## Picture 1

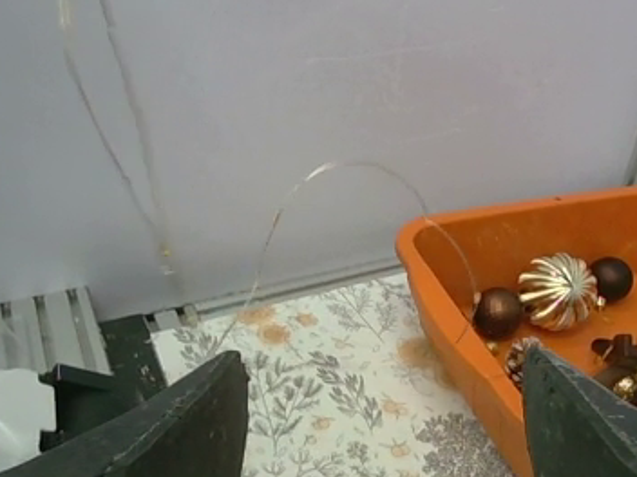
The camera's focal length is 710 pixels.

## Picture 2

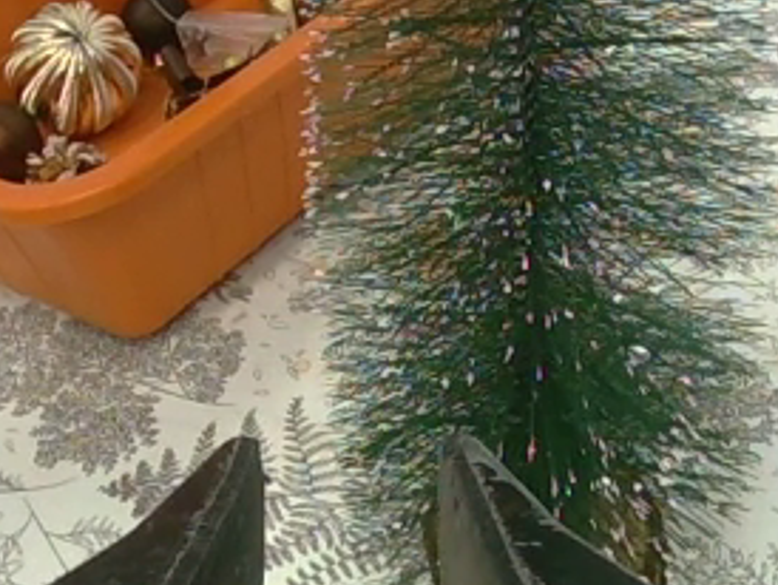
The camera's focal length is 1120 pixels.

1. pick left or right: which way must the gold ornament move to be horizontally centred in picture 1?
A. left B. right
A. left
